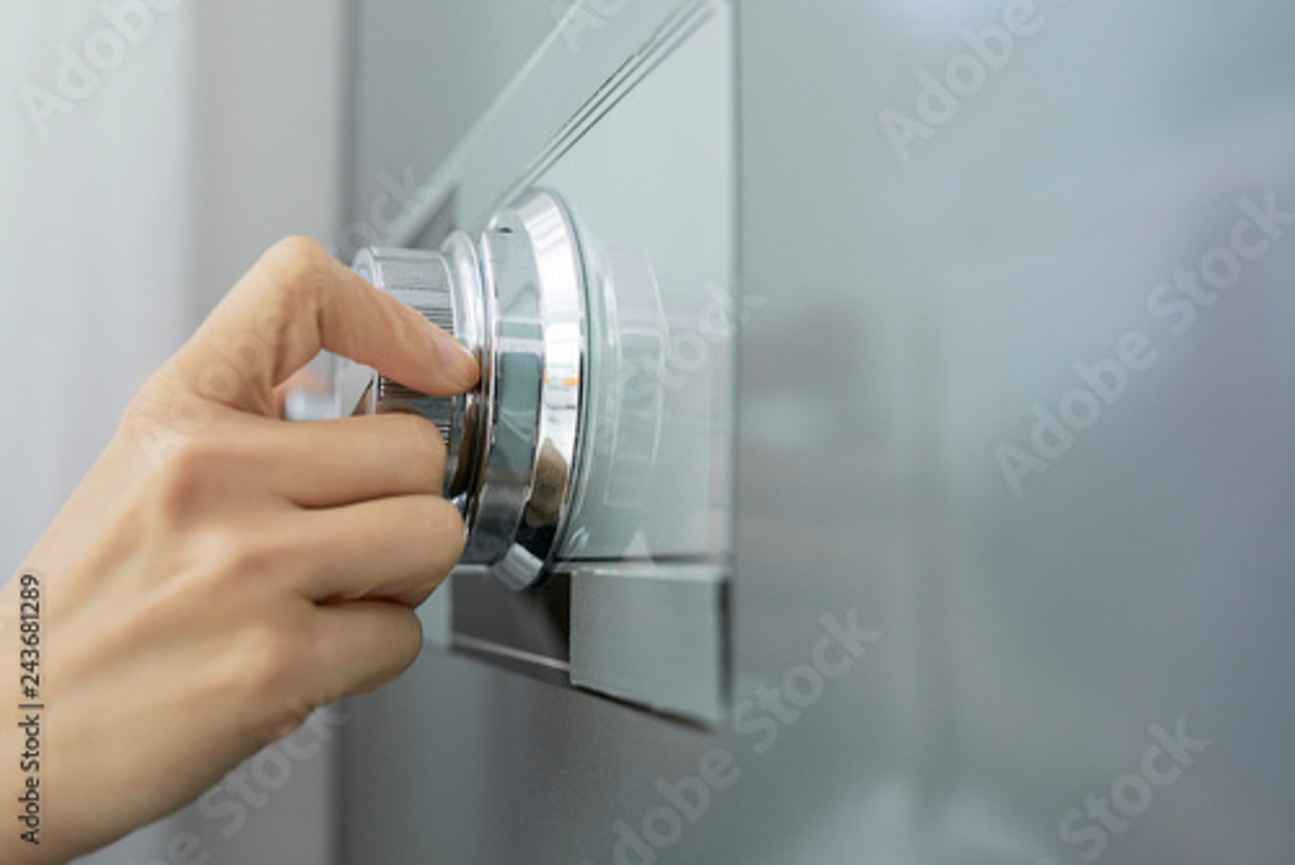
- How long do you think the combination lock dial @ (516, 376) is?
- 7.8 centimetres.
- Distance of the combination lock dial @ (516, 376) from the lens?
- 28.6 centimetres.
